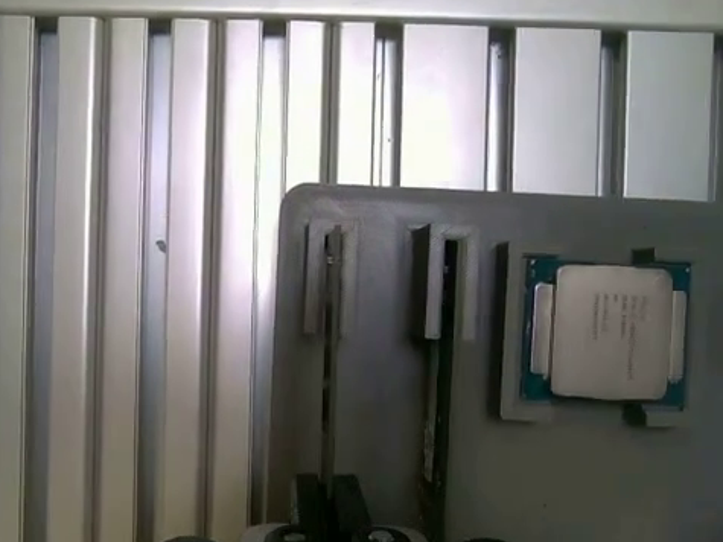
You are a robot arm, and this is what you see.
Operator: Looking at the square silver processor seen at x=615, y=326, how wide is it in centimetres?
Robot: 3.8
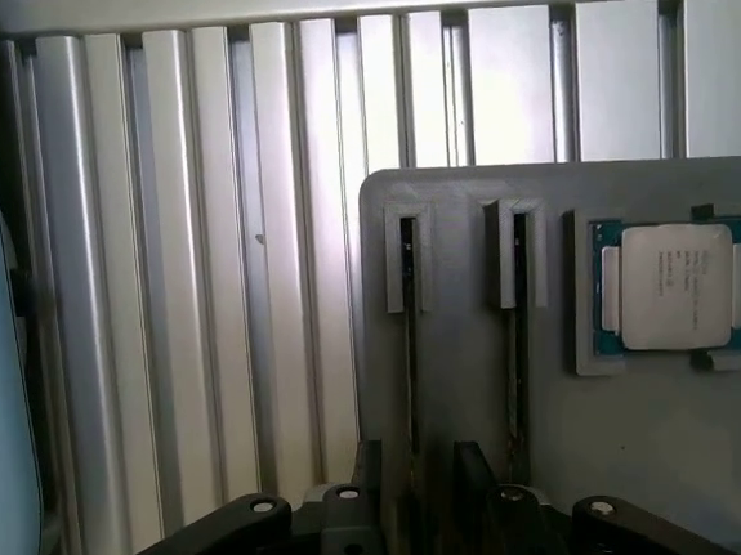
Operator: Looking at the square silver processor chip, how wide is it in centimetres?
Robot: 3.8
